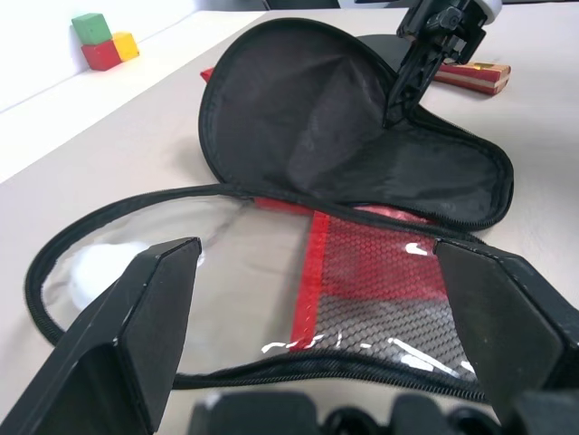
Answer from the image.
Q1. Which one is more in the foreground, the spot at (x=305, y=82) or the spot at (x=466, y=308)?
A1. The spot at (x=466, y=308).

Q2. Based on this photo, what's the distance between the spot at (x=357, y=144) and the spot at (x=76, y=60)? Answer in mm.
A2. 593 millimeters.

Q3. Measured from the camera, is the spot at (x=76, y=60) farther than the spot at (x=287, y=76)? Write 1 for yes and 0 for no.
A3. 1

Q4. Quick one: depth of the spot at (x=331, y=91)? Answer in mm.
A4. 331 millimeters.

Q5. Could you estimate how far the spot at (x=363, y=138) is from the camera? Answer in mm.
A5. 333 millimeters.

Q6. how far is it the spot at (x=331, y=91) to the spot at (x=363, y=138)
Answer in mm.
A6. 52 millimeters.

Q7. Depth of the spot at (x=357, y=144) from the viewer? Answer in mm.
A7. 329 millimeters.

